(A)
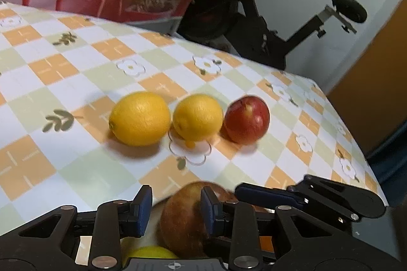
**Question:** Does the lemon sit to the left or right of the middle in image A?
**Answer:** Left.

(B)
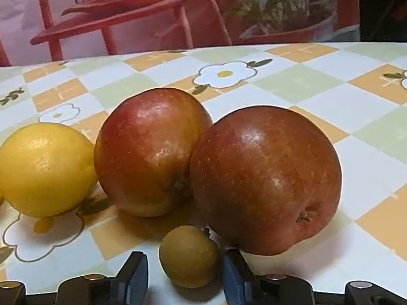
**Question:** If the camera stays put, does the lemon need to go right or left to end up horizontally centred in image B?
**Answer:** Right.

